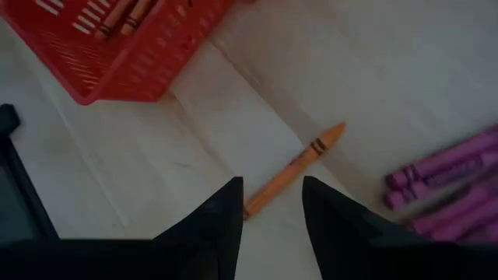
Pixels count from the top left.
<question>Which would be closer to the fingertips, the red basket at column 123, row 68 or the orange crayon at column 324, row 142?</question>
<answer>orange crayon</answer>
